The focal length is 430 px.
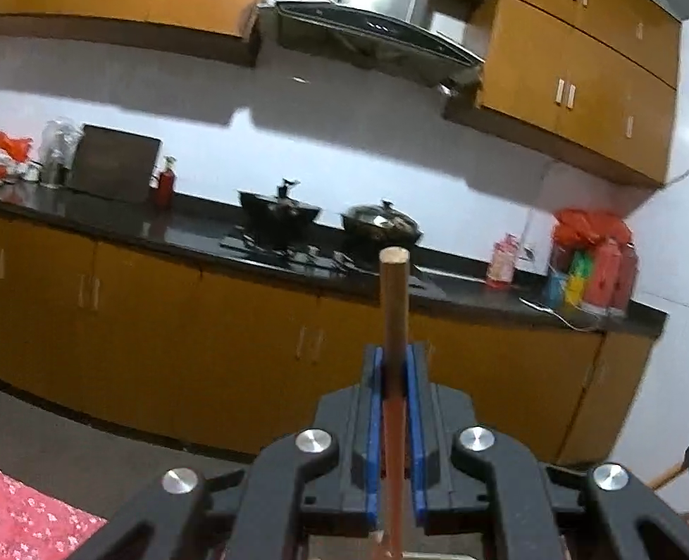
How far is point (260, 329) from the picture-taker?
53.41 inches

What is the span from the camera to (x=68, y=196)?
4.833 ft

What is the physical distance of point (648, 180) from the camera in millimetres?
1707

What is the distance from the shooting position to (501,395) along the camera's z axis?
1.535m

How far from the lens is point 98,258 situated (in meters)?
1.236

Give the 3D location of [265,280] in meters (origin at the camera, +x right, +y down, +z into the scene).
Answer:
(-0.243, 0.004, 1.324)

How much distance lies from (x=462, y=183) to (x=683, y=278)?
3.782ft

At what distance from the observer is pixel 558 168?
6.468 ft

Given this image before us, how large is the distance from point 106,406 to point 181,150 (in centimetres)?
108.7

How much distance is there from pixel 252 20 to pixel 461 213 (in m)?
1.250

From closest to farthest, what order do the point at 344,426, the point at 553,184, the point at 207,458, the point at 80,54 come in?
1. the point at 344,426
2. the point at 207,458
3. the point at 80,54
4. the point at 553,184

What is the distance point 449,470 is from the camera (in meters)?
0.072

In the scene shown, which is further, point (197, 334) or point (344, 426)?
point (197, 334)

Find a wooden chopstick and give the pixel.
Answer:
[394, 311]

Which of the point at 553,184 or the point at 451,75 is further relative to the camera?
the point at 553,184

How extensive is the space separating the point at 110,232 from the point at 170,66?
2.938 ft

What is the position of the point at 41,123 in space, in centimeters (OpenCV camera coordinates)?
(-147.6, -69.9, 159.8)

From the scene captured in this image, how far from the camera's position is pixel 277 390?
4.636 ft
